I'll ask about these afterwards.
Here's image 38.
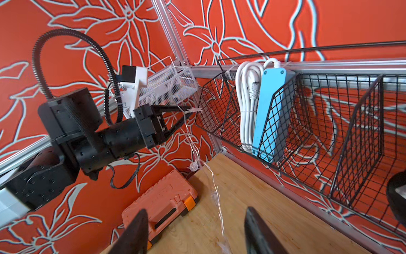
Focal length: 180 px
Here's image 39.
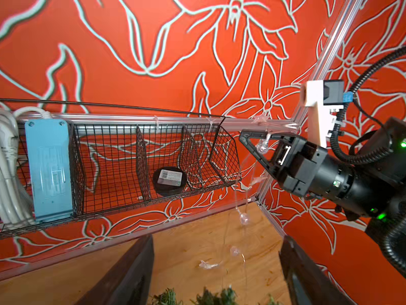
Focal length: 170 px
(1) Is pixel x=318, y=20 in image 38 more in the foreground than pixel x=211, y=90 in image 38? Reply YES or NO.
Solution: YES
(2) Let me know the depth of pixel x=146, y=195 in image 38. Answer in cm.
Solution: about 76.2 cm
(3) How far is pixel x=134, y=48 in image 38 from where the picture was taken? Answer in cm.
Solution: about 63.8 cm
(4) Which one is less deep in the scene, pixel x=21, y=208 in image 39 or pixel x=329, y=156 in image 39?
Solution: pixel x=329, y=156 in image 39
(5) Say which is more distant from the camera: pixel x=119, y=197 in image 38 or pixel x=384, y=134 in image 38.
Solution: pixel x=119, y=197 in image 38
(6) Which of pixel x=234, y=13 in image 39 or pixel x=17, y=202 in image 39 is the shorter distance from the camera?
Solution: pixel x=17, y=202 in image 39
